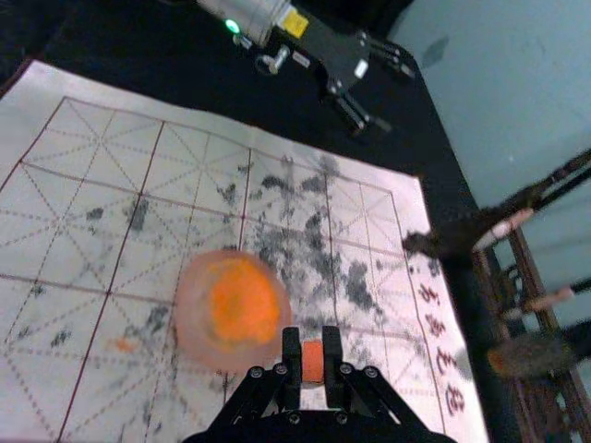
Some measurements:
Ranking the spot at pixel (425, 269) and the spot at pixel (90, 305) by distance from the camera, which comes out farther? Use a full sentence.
Comparing the spot at pixel (90, 305) and the spot at pixel (425, 269), the more distant object is the spot at pixel (425, 269).
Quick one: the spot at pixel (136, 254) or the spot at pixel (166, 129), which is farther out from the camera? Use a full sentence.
For the spot at pixel (166, 129) versus the spot at pixel (136, 254), the deeper object is the spot at pixel (166, 129).
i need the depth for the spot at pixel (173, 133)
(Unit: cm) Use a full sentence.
Looking through the camera, the spot at pixel (173, 133) is about 39.1 cm away.
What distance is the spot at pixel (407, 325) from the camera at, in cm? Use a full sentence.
Measured from the camera, the spot at pixel (407, 325) is 37.0 cm away.
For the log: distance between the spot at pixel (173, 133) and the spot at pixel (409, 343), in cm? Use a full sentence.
A straight line from the spot at pixel (173, 133) to the spot at pixel (409, 343) would be 32.8 cm long.
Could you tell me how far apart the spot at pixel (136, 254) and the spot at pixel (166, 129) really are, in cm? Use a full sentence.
The 3D distance between the spot at pixel (136, 254) and the spot at pixel (166, 129) comes to 15.4 cm.
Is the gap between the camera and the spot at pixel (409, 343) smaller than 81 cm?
Yes.
